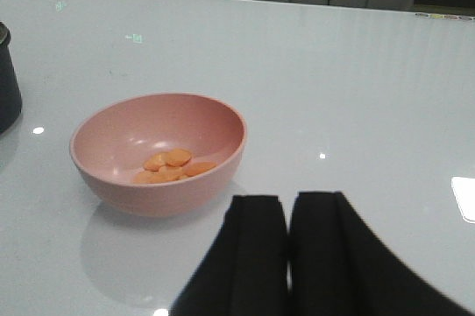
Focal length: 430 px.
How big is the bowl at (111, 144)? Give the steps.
Real size ≈ 12.4 cm
Edges: (71, 154), (241, 154)
Size in the image = 241 - 71 = 170 px
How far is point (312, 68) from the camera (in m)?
0.611
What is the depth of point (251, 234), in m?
0.098
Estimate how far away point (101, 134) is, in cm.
36.5
